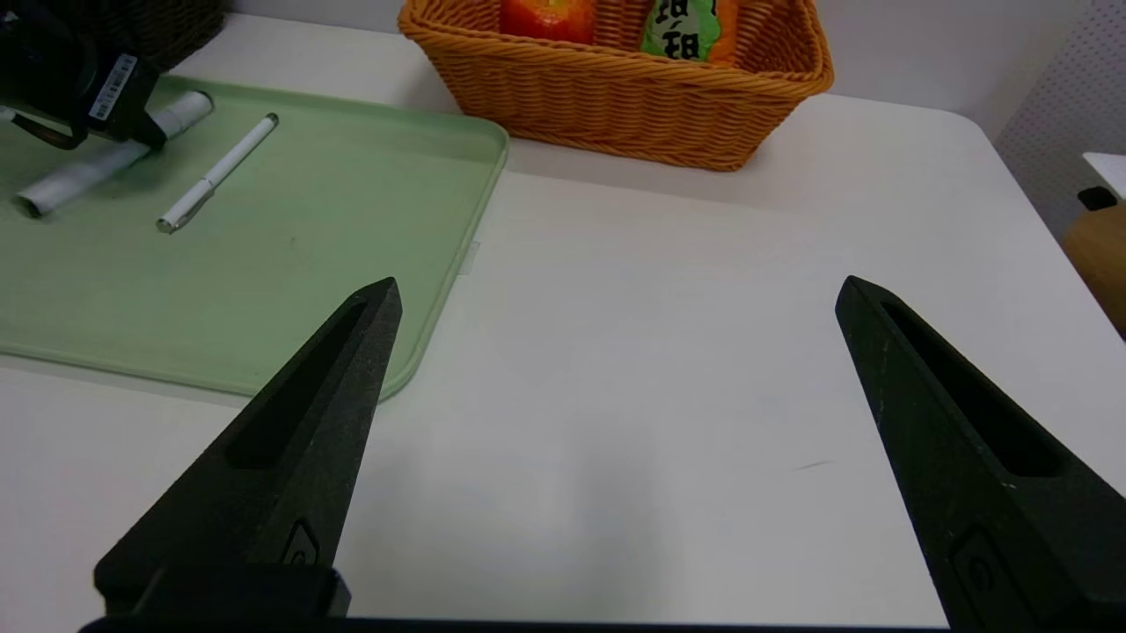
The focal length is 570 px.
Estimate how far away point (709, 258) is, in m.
0.37
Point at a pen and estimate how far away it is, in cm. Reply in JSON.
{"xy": [178, 216], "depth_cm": 34.1}
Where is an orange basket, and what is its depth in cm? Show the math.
Position in the image: (600, 98)
Endpoints: (447, 85), (829, 85)
Span in the image = 829 - 447 = 382 px
True span: about 26.0 cm
Distance from the camera = focal length * true span / span in the image = 570 * 26.0 / 382 = 38.8 cm
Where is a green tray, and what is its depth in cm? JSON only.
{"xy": [346, 209], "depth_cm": 36.8}
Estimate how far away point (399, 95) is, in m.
0.48
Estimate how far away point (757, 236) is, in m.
0.39
